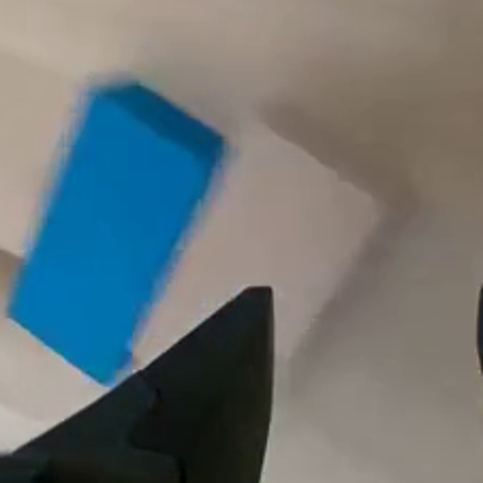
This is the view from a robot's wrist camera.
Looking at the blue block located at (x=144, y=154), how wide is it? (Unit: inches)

1.2 in

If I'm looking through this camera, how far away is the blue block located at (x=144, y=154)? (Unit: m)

0.135 m

